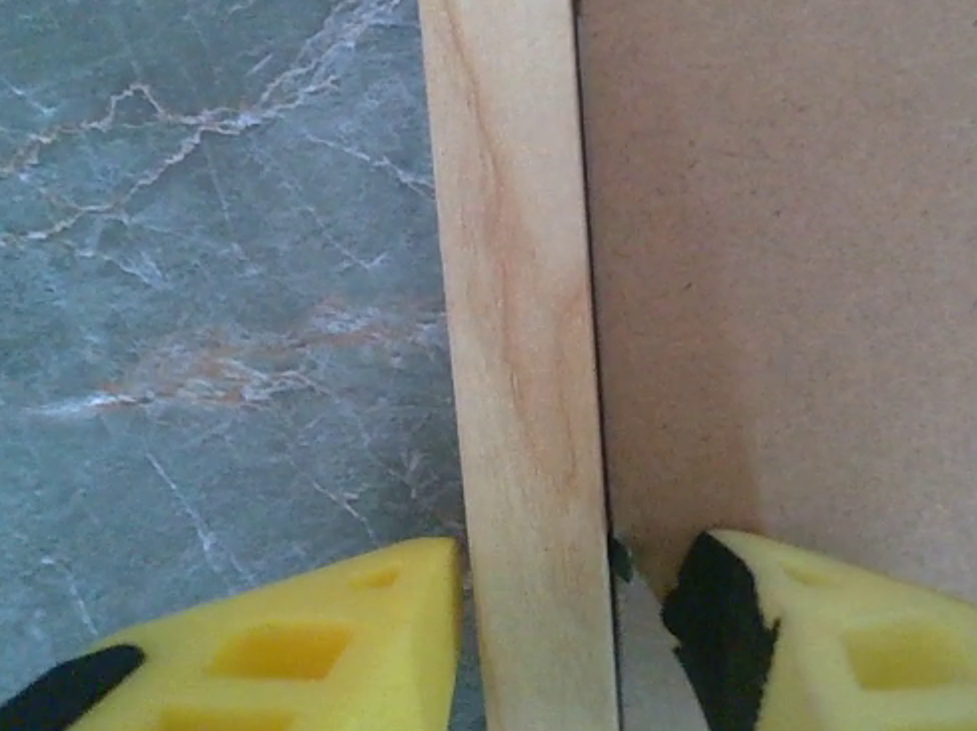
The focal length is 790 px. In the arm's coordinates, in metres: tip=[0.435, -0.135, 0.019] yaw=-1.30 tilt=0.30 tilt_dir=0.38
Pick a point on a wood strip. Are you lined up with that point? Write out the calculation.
Wood strip: pixel (496, 24)
Spot straight below the gripper: (583, 576)
Error right in the picture ≈ -0.008 m
Error up in the picture ≈ 0.062 m
Picture right, in the arm's axes = (cos(yaw), sin(yaw)) = (cos(-1.30), sin(-1.30)) = (0.267, -0.964)
Picture up, in the arm's axes = (-sin(yaw), cos(yaw)) = (0.964, 0.267)
Move = error right × picture right + error up × picture up = -0.008 × (0.267, -0.964) + 0.062 × (0.964, 0.267) = (0.058, 0.024) m
Goal = tip + move = (0.435, -0.135) + (0.058, 0.024) = (0.493, -0.111) m
Distance to move = √(0.058² + 0.024²) = 0.063 m
Lined up (within 0.02 m)? 0.063 ≥ 0.02, so no
